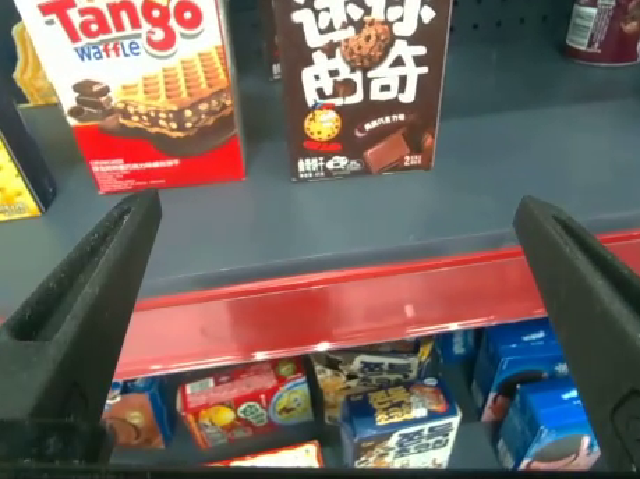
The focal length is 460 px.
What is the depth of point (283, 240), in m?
0.25
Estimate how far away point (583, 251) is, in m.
0.10
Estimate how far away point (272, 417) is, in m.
0.58
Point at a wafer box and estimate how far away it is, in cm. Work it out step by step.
Pixel: (141, 74)
Endpoints: (53, 86), (233, 68)
Span in the image = √((233 − 53)² + (86 − 68)²) = 181 px
Real span ≈ 10.2 cm
Depth = focal length × real span / span in the image = 460 × 10.2 / 181 = 25.9 cm
